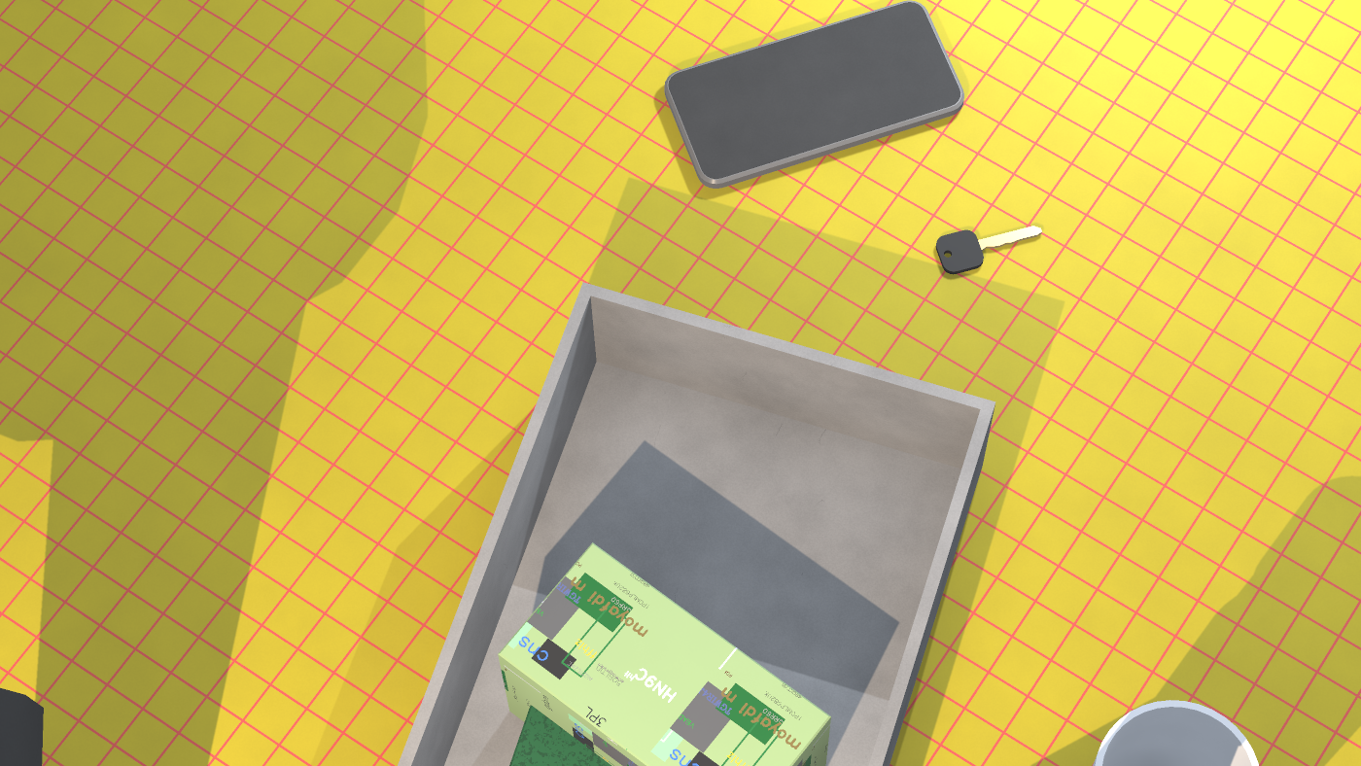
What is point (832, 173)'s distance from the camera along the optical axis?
1.471 meters

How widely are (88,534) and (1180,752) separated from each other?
0.523m

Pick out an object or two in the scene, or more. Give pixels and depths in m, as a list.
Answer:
- key (972, 247): 1.449 m

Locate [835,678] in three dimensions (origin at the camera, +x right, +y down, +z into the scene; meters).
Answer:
(0.072, 0.138, 1.355)

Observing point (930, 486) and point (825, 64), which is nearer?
point (930, 486)

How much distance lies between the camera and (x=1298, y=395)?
1.416 meters

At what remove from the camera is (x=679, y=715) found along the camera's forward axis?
1.265 metres

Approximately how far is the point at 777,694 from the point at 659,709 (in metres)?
0.052

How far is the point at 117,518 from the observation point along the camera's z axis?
1.397 meters

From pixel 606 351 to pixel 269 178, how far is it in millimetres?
203

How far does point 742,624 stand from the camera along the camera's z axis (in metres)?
1.367

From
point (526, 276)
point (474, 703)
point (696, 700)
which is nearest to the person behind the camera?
point (696, 700)

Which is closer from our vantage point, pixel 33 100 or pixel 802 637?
pixel 802 637

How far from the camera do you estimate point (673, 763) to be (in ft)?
4.120

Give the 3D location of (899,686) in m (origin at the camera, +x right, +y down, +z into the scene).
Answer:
(0.096, 0.133, 1.278)

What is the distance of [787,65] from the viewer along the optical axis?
1488mm

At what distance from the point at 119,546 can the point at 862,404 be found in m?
0.361

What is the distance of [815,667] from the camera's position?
4.455ft
